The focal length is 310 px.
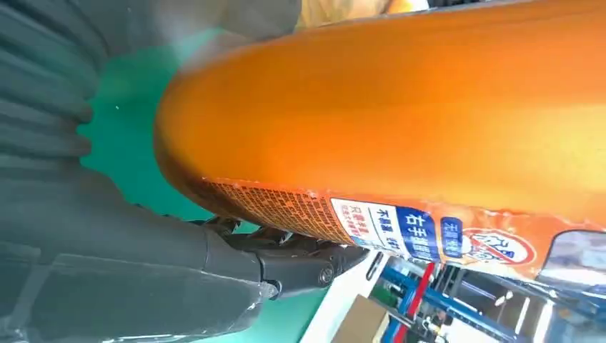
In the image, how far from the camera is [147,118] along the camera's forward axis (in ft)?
0.85

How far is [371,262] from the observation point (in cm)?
110.1

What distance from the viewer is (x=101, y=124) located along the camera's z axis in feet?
0.76

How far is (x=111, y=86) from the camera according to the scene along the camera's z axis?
22.7cm

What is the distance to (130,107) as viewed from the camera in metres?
0.24

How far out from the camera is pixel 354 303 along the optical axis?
1.10 meters

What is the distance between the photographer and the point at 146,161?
273mm

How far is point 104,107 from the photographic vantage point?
0.750 feet
